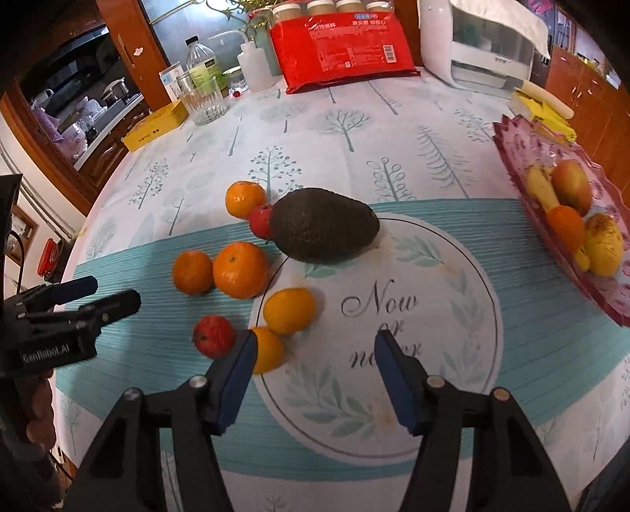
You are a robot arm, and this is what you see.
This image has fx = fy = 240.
Prompt: the point at (141, 157) vs the point at (315, 421), which is further away
(a) the point at (315, 421)
(b) the point at (141, 157)
Response: (b)

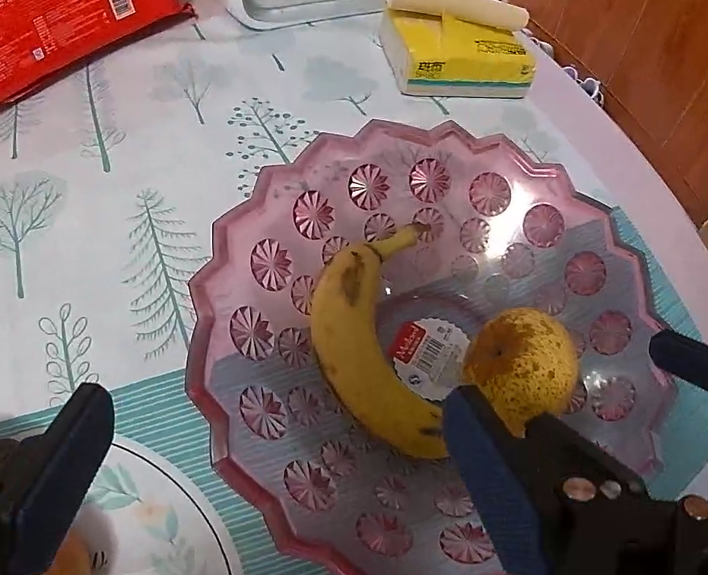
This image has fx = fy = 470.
Prompt: the point at (51, 473) vs the point at (557, 183), which is further away
(a) the point at (51, 473)
(b) the point at (557, 183)
Response: (b)

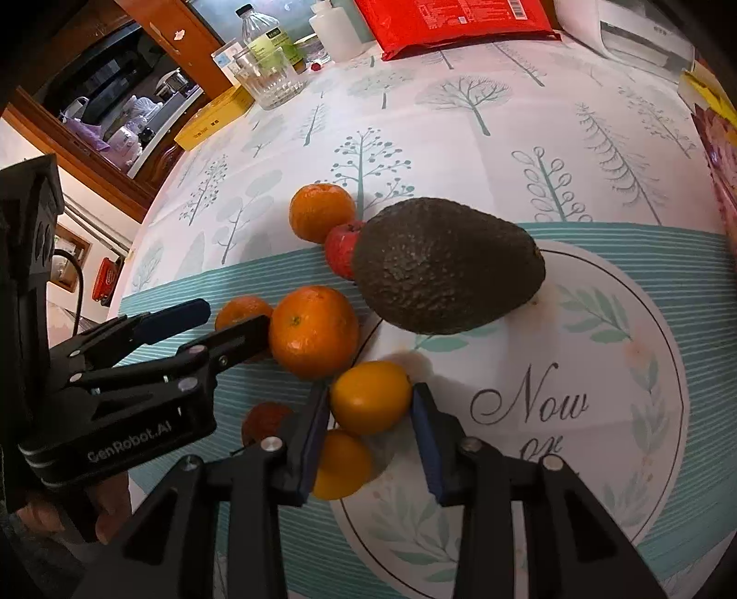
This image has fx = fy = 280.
Prompt: the point at (514, 490) vs the point at (577, 458), which is further away
(a) the point at (514, 490)
(b) the point at (577, 458)
Response: (b)

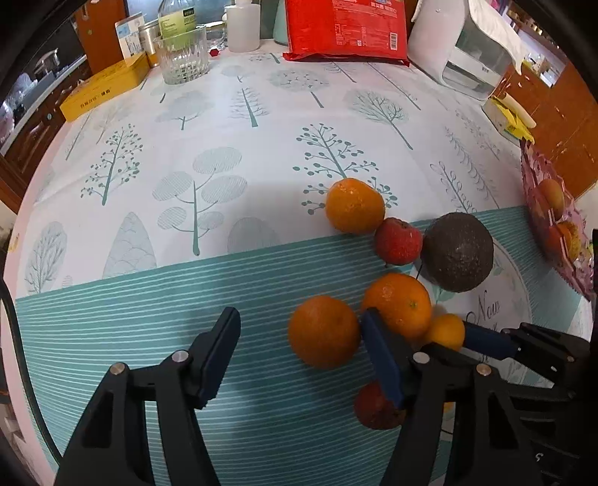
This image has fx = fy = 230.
Prompt: the point at (397, 431) vs the point at (495, 257), which is further away
(a) the point at (397, 431)
(b) the point at (495, 257)
Response: (b)

